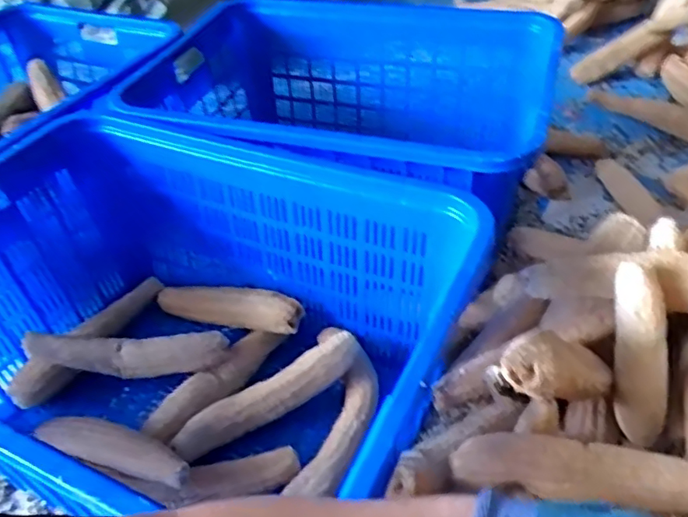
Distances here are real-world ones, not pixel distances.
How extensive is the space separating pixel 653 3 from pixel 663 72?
1.050 ft

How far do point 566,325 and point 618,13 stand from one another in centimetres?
155.7

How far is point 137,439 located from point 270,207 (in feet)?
1.379

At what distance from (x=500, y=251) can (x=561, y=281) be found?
427mm

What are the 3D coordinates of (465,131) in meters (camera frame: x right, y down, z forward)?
(0.301, -0.316, 1.478)

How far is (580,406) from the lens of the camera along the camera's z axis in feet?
3.095

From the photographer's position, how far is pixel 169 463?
0.891 metres

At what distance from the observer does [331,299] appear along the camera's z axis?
109.4cm

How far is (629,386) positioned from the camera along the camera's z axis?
0.837 metres

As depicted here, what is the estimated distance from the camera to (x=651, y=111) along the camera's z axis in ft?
5.509

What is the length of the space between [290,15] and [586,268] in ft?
3.103

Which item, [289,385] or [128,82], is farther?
[128,82]

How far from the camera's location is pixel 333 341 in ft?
3.330

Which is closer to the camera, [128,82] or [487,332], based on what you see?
[487,332]

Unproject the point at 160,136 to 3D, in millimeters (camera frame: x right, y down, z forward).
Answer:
(-331, -220, 1074)

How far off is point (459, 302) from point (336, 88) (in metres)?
1.007

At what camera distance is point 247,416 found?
3.234 feet

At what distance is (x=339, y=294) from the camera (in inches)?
42.51

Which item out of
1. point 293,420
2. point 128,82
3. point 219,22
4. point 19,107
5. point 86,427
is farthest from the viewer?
point 19,107

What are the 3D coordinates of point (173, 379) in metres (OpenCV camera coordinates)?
(-0.306, 0.218, 1.071)

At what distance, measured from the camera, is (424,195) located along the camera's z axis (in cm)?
88.5

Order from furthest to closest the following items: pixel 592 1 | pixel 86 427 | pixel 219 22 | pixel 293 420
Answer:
pixel 592 1
pixel 219 22
pixel 293 420
pixel 86 427

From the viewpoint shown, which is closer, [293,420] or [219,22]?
[293,420]
